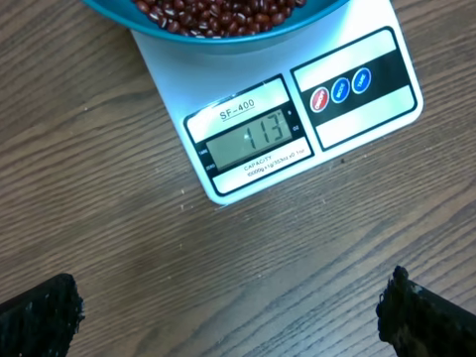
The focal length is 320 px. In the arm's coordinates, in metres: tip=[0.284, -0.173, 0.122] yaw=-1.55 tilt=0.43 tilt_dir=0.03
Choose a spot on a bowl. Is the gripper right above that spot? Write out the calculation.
Bowl: pixel (215, 28)
Going straight down, the gripper lands at: (236, 223)
Error right in the image ≈ -0.012 m
Error up in the image ≈ 0.111 m
Image right, in the arm's axes = (cos(yaw), sin(yaw)) = (cos(-1.55), sin(-1.55)) = (0.021, -1.000)
Image up, in the arm's axes = (-sin(yaw), cos(yaw)) = (1.000, 0.021)
Move = error right · image right + error up · image up = -0.012 · (0.021, -1.000) + 0.111 · (1.000, 0.021) = (0.111, 0.014) m
Goal = tip + move = (0.284, -0.173) + (0.111, 0.014) = (0.395, -0.159) m
Length of the move = √(0.111² + 0.014²) = 0.112 m
Lined up (within 0.02 m)? 0.112 ≥ 0.02, so no
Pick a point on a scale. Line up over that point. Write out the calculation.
Scale: pixel (354, 109)
Going straight down, the gripper lands at: (236, 223)
Error right in the image ≈ 0.075 m
Error up in the image ≈ 0.075 m
Image right, in the arm's axes = (cos(yaw), sin(yaw)) = (cos(-1.55), sin(-1.55)) = (0.021, -1.000)
Image up, in the arm's axes = (-sin(yaw), cos(yaw)) = (1.000, 0.021)
Move = error right · image right + error up · image up = 0.075 · (0.021, -1.000) + 0.075 · (1.000, 0.021) = (0.077, -0.073) m
Goal = tip + move = (0.284, -0.173) + (0.077, -0.073) = (0.361, -0.246) m
Length of the move = √(0.077² + (-0.073)²) = 0.106 m
Lined up already (within 0.02 m)? 0.106 ≥ 0.02, so no
